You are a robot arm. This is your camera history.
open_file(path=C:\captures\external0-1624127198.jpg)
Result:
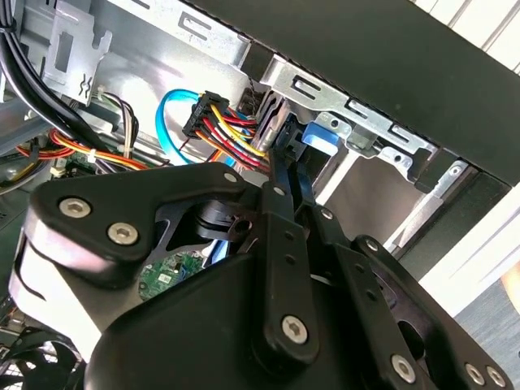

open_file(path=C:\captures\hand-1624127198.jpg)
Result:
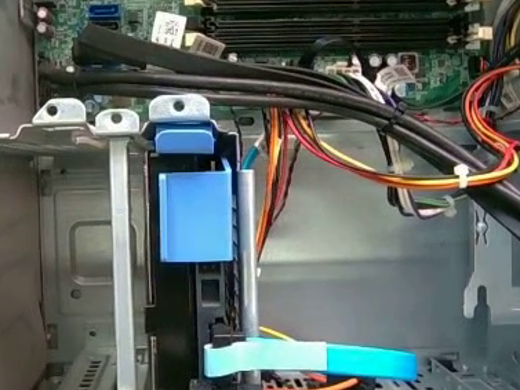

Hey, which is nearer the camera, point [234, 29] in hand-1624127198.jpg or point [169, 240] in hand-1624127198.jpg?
That would be point [169, 240] in hand-1624127198.jpg.
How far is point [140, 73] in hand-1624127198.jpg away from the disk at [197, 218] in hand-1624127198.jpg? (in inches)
That's roughly 3.9 in.
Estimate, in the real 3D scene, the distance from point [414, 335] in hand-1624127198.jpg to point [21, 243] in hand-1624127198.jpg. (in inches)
approx 9.0 in
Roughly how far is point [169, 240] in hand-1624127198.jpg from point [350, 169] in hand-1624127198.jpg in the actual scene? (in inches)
Estimated: 4.2 in.
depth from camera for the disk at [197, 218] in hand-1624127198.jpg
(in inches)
Around 6.1 in.
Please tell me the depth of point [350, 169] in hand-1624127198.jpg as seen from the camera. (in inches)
9.3 in.
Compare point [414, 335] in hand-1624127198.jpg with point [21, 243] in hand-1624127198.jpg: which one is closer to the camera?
Point [21, 243] in hand-1624127198.jpg, by the look of it.
